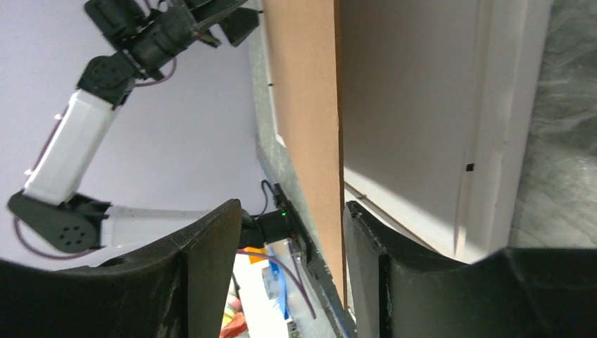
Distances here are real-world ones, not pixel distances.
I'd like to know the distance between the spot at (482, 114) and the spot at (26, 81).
30.1 inches
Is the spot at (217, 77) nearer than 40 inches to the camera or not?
yes
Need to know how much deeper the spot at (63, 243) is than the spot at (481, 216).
11.4 inches
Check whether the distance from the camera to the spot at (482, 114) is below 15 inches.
yes
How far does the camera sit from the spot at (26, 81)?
22.8 inches
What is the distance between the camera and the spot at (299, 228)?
23.0 inches
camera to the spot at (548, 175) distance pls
5.5 inches
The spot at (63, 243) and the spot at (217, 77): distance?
17.4 inches
